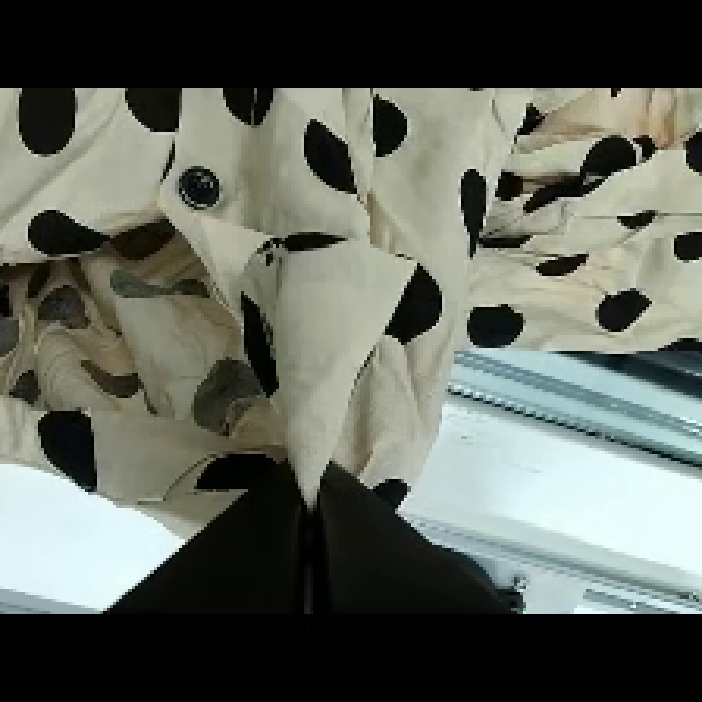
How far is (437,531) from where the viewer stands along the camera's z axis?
48.4cm

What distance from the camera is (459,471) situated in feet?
1.525

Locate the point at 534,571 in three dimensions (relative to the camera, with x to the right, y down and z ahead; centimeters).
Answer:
(16.0, 12.8, 50.3)

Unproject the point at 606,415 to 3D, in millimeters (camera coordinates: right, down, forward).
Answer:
(192, 17, 459)

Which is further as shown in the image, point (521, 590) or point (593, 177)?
point (521, 590)

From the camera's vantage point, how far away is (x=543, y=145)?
359 millimetres

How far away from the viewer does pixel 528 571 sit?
503 millimetres

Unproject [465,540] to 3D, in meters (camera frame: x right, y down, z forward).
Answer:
(0.109, 0.103, 0.488)

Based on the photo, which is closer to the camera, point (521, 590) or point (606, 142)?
point (606, 142)

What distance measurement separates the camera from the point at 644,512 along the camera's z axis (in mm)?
490

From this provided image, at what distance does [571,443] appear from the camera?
1.521 ft

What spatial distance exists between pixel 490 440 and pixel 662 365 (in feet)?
0.378

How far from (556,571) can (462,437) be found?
13.5cm

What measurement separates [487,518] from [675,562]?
0.484 ft

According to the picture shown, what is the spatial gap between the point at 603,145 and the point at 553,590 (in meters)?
0.308

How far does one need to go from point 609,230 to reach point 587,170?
3.5 centimetres

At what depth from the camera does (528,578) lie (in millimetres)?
506

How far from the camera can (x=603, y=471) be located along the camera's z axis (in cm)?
47.4

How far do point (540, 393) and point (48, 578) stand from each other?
0.323 meters

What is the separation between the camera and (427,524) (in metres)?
0.482
